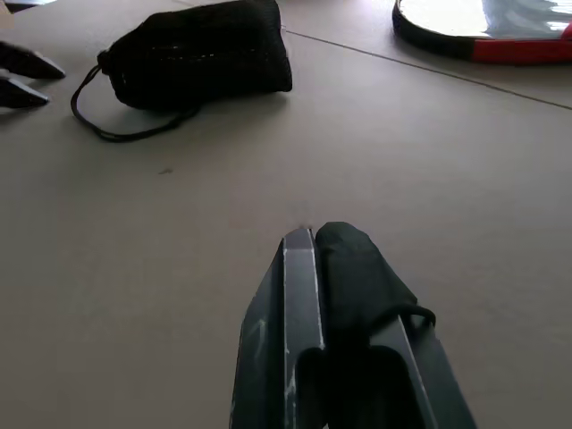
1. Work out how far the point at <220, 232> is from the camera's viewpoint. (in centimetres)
17.8
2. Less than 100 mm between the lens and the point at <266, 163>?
No.
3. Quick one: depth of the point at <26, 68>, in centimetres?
33.2
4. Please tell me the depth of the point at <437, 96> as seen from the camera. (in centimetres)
23.5
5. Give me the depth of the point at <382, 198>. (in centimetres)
17.9
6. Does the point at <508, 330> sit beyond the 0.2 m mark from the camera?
No.
